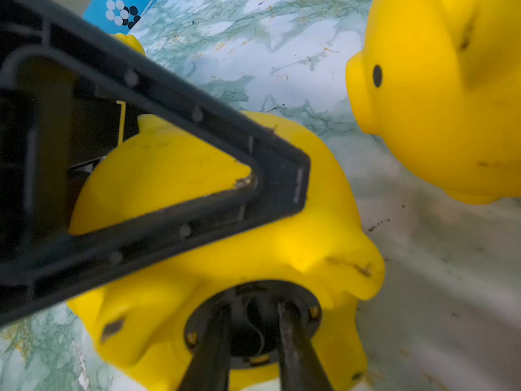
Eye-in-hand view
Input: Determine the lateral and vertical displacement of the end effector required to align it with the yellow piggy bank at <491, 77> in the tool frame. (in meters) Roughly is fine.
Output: 0.06 meters right, then 0.07 meters up
